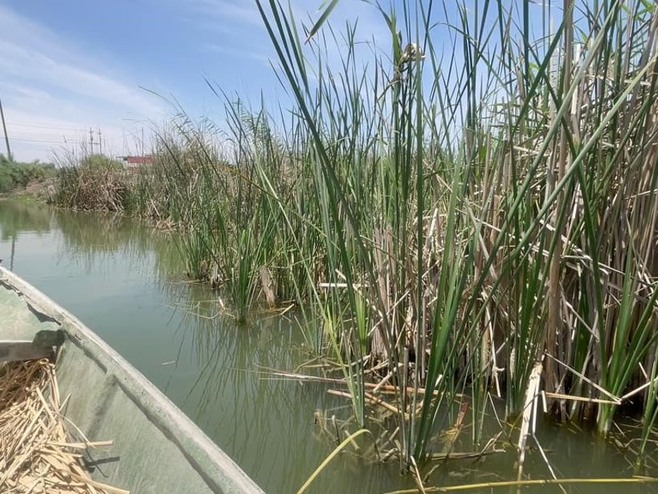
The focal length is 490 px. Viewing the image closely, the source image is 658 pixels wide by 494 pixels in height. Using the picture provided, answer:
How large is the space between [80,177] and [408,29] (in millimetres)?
12733

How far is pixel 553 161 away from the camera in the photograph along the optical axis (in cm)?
122

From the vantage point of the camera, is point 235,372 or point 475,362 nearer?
point 475,362

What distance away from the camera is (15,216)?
10796 millimetres

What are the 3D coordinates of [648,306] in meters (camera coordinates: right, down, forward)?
(0.83, 0.15, 1.31)

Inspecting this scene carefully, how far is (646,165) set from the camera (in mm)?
1460

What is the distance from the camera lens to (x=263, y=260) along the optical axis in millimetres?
3108

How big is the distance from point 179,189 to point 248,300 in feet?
5.77

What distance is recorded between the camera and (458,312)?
167 centimetres

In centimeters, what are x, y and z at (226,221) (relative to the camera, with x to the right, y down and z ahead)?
(-72, -18, 338)

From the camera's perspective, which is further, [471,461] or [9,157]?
[9,157]

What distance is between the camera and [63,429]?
141 cm

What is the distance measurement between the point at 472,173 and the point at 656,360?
2.59ft

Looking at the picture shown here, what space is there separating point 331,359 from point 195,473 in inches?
52.0

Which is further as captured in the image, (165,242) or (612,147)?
(165,242)

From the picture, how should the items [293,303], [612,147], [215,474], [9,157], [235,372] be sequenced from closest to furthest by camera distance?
1. [215,474]
2. [612,147]
3. [235,372]
4. [293,303]
5. [9,157]

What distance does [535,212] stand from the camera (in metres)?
1.59

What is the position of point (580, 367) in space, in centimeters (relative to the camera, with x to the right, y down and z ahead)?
(79, 38, 157)

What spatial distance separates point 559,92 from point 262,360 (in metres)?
1.88

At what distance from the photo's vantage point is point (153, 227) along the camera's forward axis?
27.6 ft

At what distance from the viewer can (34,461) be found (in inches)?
51.4

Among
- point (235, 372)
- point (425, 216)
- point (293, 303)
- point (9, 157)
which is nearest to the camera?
point (425, 216)

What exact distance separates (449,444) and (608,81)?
120cm
